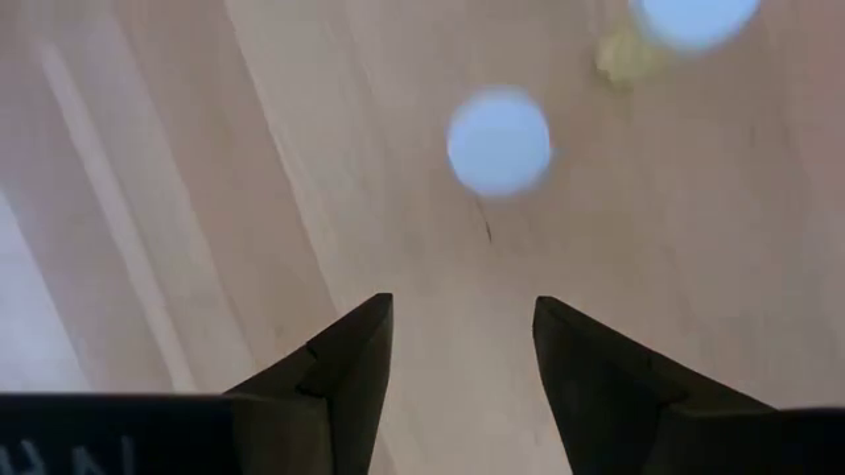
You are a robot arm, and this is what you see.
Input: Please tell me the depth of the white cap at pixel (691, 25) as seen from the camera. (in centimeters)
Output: Roughly 10.2 cm
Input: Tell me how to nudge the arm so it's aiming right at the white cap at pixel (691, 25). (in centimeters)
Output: Right by 5.4 cm, then up by 7.0 cm
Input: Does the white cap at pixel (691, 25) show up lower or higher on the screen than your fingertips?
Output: Higher
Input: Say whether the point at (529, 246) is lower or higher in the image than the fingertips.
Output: Higher
